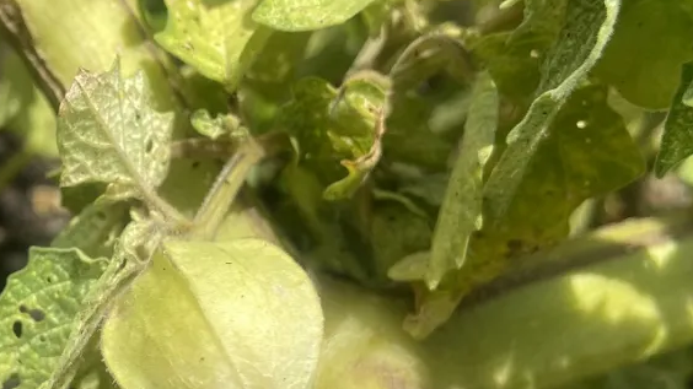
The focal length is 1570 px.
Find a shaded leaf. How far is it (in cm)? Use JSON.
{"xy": [465, 185], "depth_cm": 19.6}
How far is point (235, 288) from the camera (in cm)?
18.7
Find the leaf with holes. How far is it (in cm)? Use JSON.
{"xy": [113, 135], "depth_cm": 19.8}
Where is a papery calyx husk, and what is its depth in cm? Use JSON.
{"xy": [219, 341], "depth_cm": 18.4}
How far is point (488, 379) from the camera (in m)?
0.22
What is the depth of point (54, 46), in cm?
22.4
